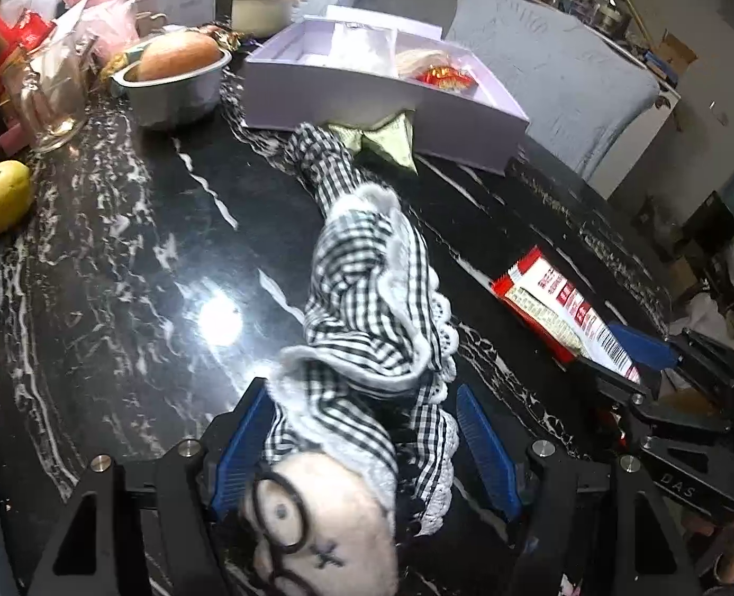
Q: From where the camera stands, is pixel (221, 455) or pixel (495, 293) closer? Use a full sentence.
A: Of pixel (221, 455) and pixel (495, 293), the shallower in depth is pixel (221, 455).
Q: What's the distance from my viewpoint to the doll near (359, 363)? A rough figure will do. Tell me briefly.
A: The depth at the doll near (359, 363) is 9 cm.
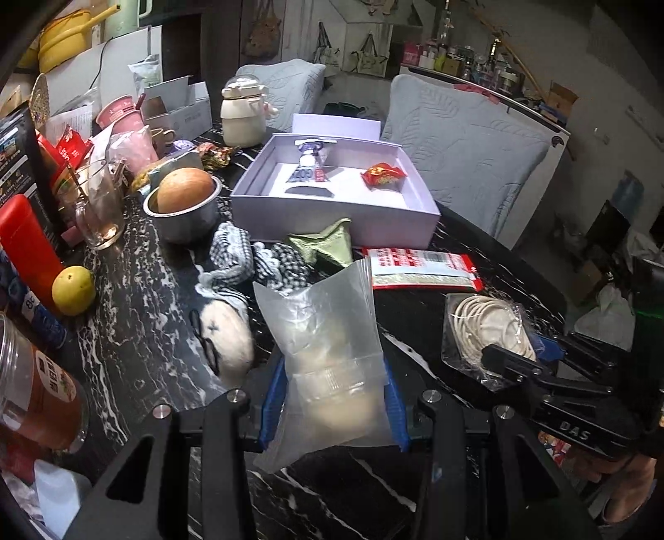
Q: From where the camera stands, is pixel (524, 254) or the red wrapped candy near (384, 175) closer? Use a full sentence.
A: Of pixel (524, 254) and the red wrapped candy near (384, 175), the shallower in depth is the red wrapped candy near (384, 175).
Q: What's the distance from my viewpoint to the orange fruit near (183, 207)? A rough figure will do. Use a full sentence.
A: The depth at the orange fruit near (183, 207) is 23 cm.
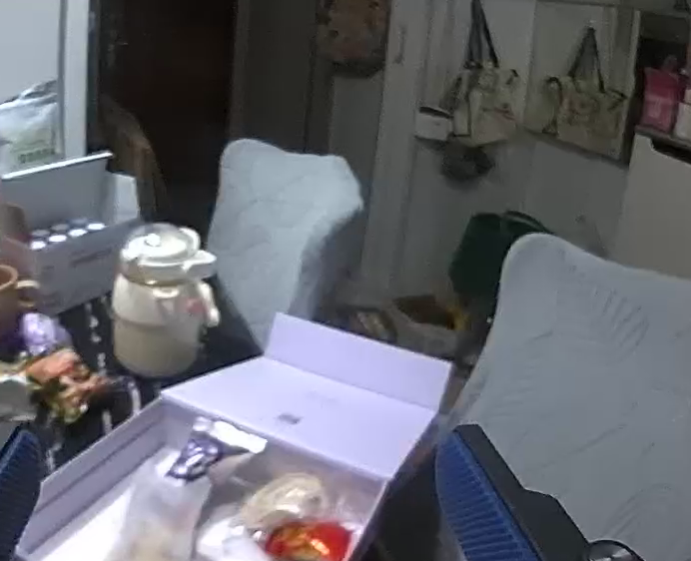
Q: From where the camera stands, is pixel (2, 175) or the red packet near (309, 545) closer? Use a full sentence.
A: Of pixel (2, 175) and the red packet near (309, 545), the shallower in depth is the red packet near (309, 545).
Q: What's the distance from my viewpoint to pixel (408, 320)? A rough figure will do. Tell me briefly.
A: The depth at pixel (408, 320) is 229 cm.
